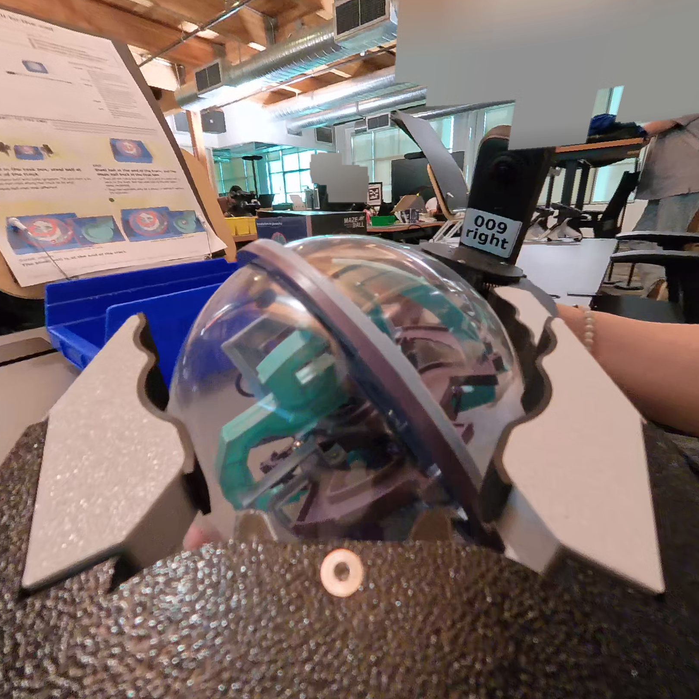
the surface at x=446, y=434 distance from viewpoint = 8.8 cm
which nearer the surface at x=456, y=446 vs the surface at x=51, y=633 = The surface at x=51, y=633
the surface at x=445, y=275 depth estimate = 13.6 cm
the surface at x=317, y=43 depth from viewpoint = 378.4 cm
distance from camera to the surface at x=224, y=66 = 460.3 cm
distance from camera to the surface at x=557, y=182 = 368.5 cm
